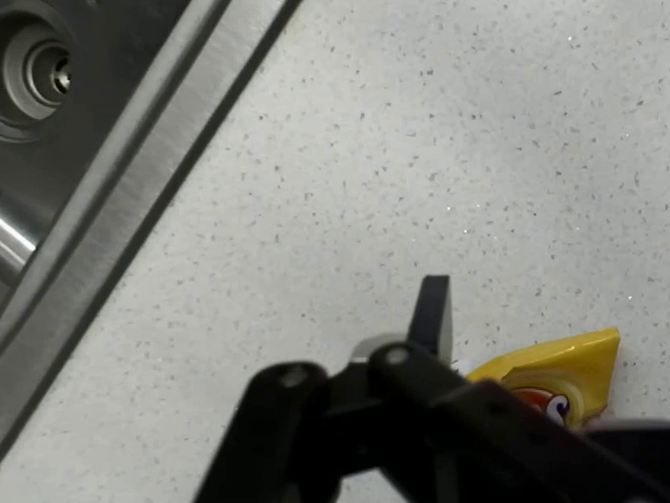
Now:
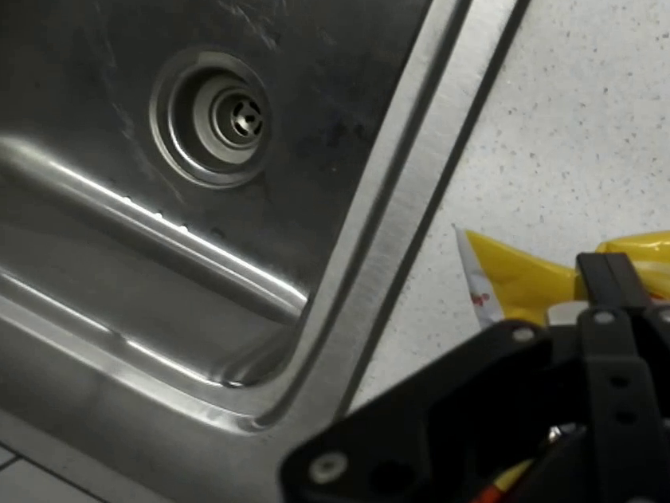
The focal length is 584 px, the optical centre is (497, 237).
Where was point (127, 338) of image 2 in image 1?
out of view
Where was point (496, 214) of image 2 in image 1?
[238, 218]
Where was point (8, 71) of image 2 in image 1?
out of view
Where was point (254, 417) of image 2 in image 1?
out of view
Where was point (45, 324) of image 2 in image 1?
out of view
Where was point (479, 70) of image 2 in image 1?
[240, 60]
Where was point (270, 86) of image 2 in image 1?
[83, 45]
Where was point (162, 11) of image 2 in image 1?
out of view
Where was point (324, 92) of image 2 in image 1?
[138, 62]
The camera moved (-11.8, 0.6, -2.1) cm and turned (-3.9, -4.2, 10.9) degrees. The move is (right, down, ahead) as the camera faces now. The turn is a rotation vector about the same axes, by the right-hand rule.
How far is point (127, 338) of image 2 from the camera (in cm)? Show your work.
Match in image 1: out of view, so can't triangulate
Depth by eye ~ 39.9 cm
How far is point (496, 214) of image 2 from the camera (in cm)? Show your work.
Match in image 1: (238, 218)
Lens distortion: small
With the camera's turn undone = (238, 218) rotated by (3.9, 4.2, -10.9) degrees = (284, 224)
Shift in x = 284 - 496 = -212 px
Pixels from centre = 284 - 497 = -213 px
Depth = (focal length * move right - pixels from centre * move ahead) / shift = (584 * (-11.8) - (-213) * (-2.1)) / (-212) = (-6891.2 - 447.3) / (-212) = -7338.5 / (-212) = 34.6 cm
